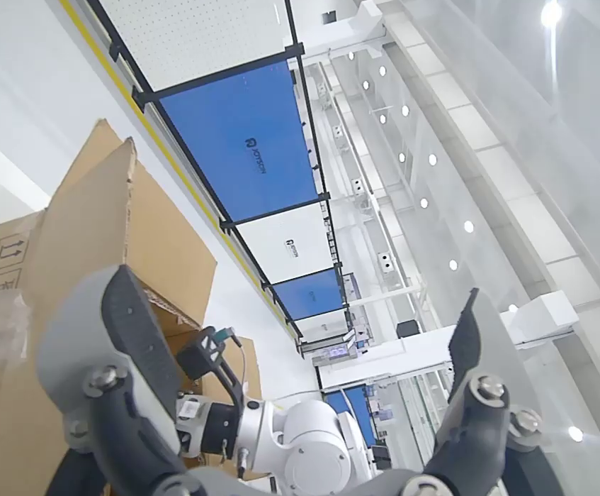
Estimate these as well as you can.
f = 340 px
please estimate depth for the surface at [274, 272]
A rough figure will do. Looks like 4.6 m.
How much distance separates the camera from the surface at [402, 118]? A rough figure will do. 6.9 m or so.
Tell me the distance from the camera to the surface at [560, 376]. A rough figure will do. Around 4.7 m.
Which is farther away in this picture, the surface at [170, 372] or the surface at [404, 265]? The surface at [404, 265].
